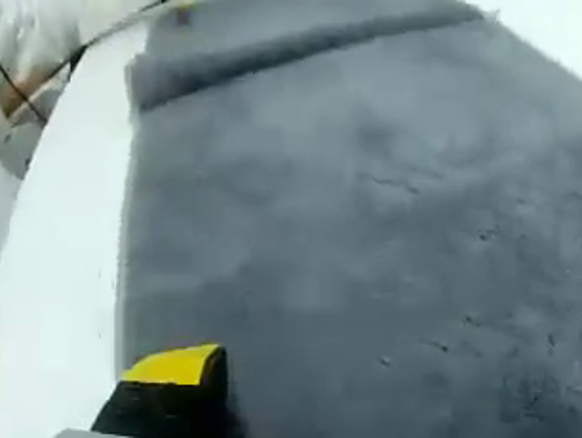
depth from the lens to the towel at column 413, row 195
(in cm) About 20.0 centimetres.
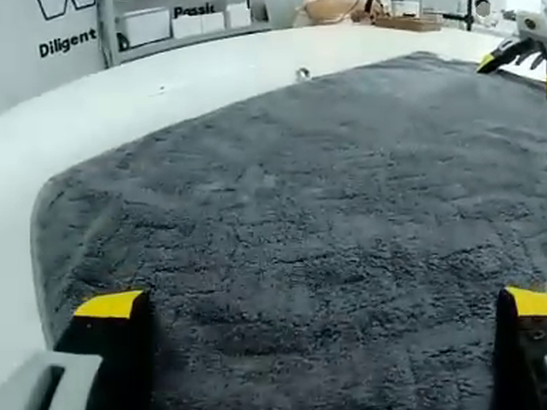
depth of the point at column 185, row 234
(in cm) About 16.3 centimetres.
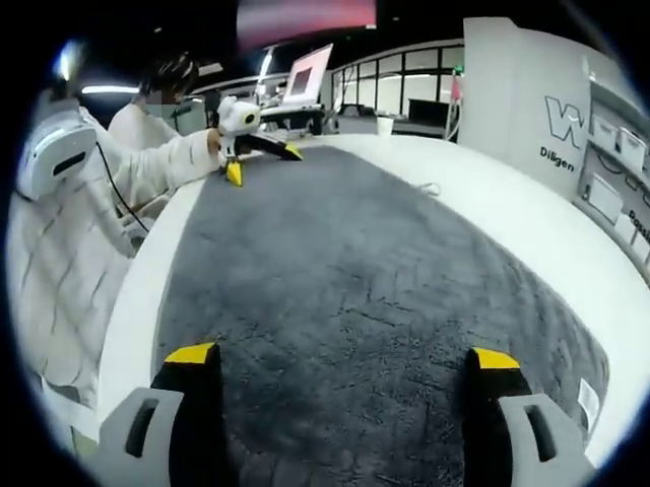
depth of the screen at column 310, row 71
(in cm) About 58.2 centimetres.
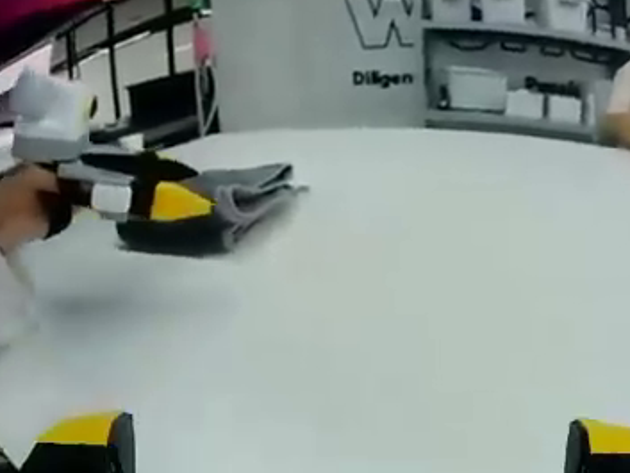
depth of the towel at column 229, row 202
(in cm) About 36.9 centimetres.
